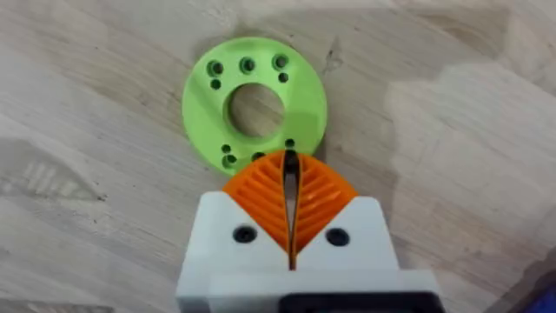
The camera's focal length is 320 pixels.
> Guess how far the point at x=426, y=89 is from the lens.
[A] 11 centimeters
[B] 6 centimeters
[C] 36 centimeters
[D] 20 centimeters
D
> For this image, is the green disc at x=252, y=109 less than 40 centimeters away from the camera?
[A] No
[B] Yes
B
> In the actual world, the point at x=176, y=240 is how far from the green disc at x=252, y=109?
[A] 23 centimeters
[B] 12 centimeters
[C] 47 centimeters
B
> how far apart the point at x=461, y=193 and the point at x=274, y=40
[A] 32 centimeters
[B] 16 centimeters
B
